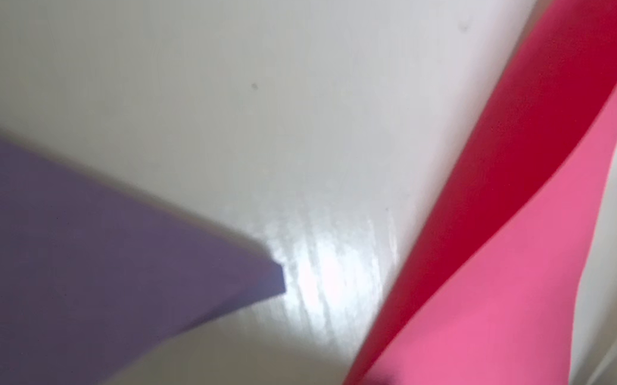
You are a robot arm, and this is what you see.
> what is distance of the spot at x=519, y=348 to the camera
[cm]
11.1 centimetres
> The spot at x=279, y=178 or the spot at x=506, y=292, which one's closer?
The spot at x=279, y=178
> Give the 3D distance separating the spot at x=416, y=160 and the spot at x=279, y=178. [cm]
2.9 centimetres
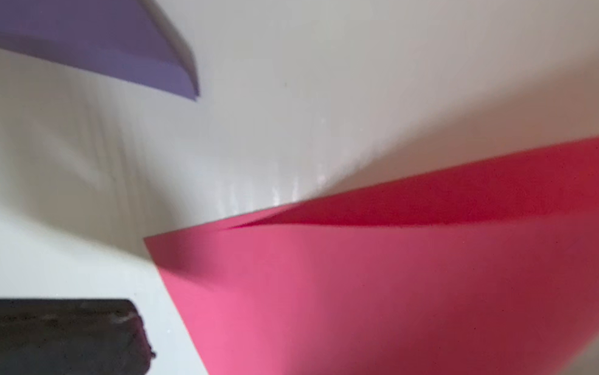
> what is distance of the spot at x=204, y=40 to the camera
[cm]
8.3 centimetres
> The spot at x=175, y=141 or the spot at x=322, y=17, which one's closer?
The spot at x=322, y=17
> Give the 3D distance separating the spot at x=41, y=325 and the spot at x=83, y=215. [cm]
5.0 centimetres
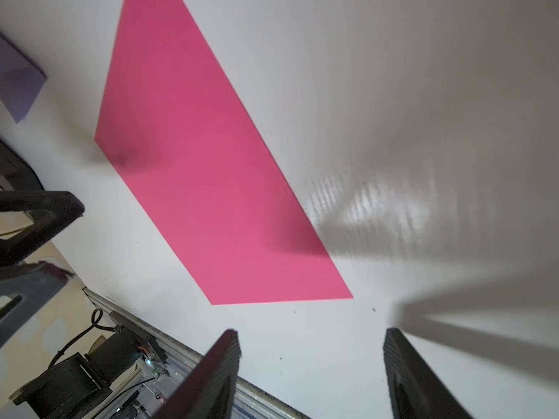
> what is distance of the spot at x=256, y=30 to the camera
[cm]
7.2 centimetres
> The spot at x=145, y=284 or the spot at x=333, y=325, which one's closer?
The spot at x=333, y=325
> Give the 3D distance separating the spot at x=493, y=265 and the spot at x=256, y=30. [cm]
9.5 centimetres
